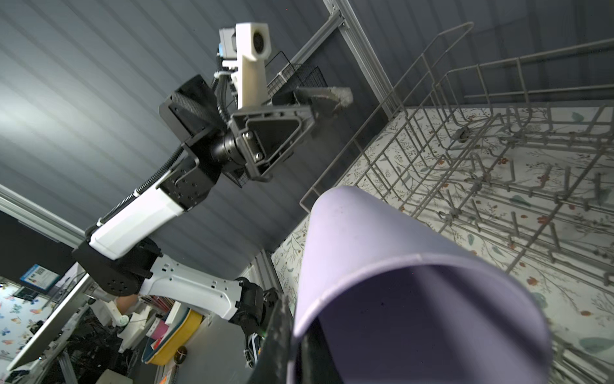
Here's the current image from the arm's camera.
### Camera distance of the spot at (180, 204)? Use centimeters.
~32.1 cm

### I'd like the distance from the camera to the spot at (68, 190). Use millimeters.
~577 mm

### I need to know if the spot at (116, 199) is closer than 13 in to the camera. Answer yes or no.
no

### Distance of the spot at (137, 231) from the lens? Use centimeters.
~34.8 cm

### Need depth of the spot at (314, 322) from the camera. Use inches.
~3.1 in

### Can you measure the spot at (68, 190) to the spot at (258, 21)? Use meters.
~0.701 m

